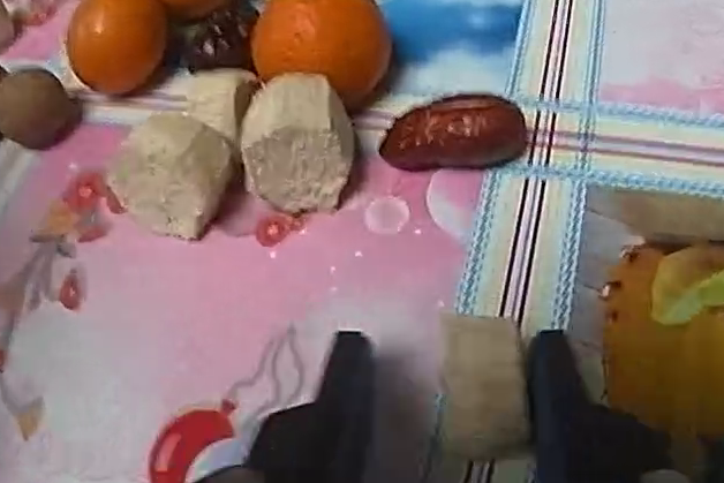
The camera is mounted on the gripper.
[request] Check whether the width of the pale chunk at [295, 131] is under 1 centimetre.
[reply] No
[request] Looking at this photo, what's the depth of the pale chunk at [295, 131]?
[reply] Maybe 14.4 centimetres.
